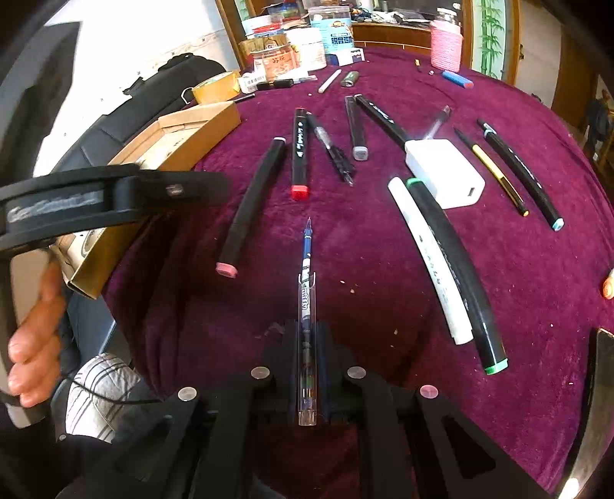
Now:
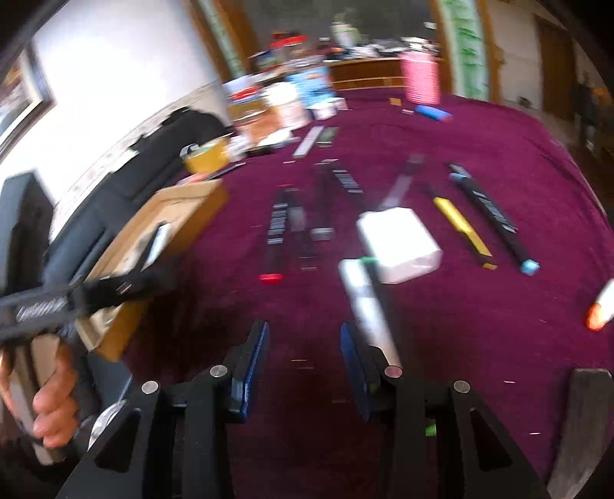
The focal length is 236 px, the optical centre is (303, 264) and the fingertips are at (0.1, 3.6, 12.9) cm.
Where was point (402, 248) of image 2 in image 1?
[452, 176]
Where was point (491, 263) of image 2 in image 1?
[526, 211]
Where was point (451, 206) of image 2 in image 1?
[484, 154]
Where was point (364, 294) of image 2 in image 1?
[416, 213]
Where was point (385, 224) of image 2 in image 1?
[432, 150]
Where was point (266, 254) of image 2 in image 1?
[292, 169]
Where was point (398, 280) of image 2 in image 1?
[445, 206]
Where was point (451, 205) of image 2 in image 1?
[484, 153]
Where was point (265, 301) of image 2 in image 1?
[291, 216]
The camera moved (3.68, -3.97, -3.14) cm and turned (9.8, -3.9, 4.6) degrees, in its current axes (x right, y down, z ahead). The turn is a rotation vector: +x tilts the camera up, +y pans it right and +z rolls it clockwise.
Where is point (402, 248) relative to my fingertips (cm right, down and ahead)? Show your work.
Match in image 1: (452, 176)
Lens distortion: too large to triangulate
Depth by eye ≈ 17.4 cm
Right of the camera ≈ 7.8 cm
Down from the camera ≈ -1.2 cm
From the fingertips = (right, down, depth) − fingertips = (7.8, -1.2, 17.4) − (0.1, 3.6, 12.9) = (7.7, -4.8, 4.5) cm
Between the fingers? no
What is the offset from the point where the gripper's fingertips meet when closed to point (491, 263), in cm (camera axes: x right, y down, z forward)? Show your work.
Match in image 1: (526, 211)
Lens distortion: too large to triangulate
Depth by eye ≈ 15.9 cm
Right of the camera ≈ 16.6 cm
Down from the camera ≈ -0.1 cm
From the fingertips = (right, down, depth) − fingertips = (16.6, -0.1, 15.9) − (0.1, 3.6, 12.9) = (16.5, -3.7, 3.0) cm
Between the fingers? no
